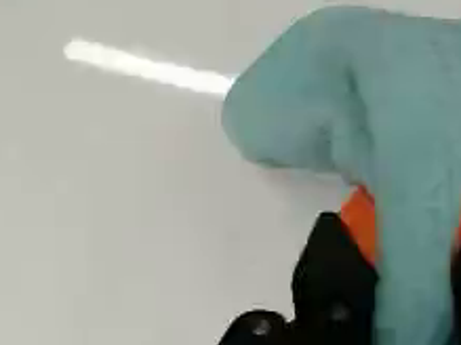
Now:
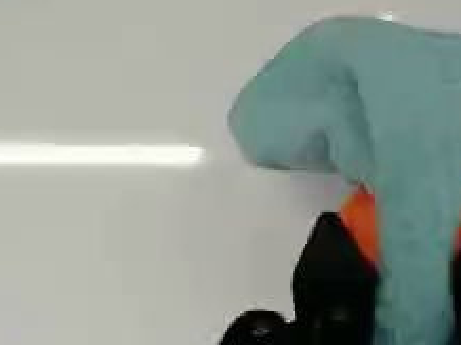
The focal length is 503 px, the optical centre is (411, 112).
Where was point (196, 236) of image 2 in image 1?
hidden
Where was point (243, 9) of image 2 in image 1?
out of view
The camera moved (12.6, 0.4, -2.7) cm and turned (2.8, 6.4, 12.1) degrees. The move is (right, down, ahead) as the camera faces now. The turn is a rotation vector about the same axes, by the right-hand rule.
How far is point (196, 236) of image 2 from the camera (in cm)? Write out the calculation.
Match in image 1: hidden, so can't triangulate
Depth ≈ 29.0 cm
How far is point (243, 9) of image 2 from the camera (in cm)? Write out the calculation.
Match in image 1: out of view, so can't triangulate
Depth ≈ 37.1 cm
